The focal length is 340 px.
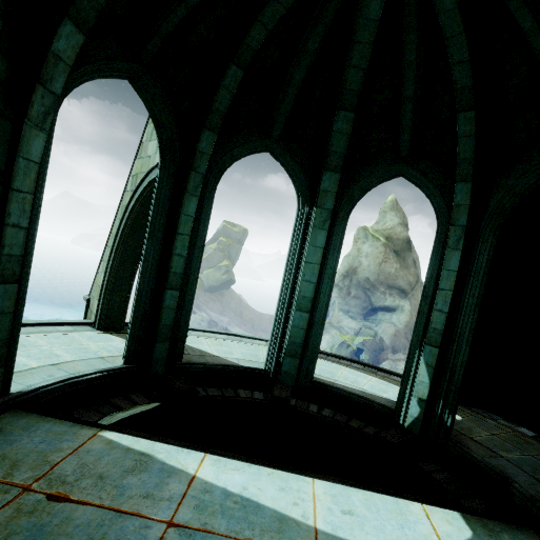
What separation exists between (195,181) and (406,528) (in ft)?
23.2

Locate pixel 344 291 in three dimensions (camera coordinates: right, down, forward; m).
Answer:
(12.12, 3.50, 53.25)

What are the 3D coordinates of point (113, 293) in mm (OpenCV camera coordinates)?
(-4438, 694, 9874)

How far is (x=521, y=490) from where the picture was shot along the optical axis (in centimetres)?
520

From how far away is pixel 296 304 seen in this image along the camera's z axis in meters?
8.46

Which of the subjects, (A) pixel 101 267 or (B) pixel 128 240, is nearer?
(B) pixel 128 240

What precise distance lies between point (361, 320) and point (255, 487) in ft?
157

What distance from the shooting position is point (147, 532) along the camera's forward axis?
340 cm

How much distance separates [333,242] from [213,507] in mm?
6258

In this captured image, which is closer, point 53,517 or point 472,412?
point 53,517

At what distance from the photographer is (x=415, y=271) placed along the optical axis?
51213 mm

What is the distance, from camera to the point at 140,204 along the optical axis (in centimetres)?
885

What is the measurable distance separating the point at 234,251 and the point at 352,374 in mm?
70776

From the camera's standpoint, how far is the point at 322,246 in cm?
838

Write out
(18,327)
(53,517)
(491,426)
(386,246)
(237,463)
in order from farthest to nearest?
(386,246) > (491,426) > (18,327) > (237,463) > (53,517)

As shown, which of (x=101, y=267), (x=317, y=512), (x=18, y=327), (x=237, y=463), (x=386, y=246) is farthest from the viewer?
(x=386, y=246)

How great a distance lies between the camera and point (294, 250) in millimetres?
8884

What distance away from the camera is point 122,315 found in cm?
1016

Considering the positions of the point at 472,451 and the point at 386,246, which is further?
the point at 386,246

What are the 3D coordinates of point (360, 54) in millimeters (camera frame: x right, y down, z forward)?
(1751, -4098, 6567)

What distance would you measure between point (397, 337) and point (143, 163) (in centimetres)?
4388

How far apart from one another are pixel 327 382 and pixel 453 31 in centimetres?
804

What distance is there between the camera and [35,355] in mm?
7277
